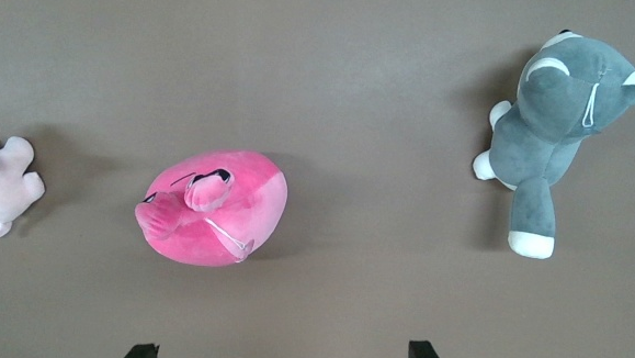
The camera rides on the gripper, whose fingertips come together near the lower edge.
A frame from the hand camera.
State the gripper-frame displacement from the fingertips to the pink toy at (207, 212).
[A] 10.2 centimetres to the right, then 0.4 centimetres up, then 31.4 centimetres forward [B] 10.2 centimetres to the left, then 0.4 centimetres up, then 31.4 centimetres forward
B
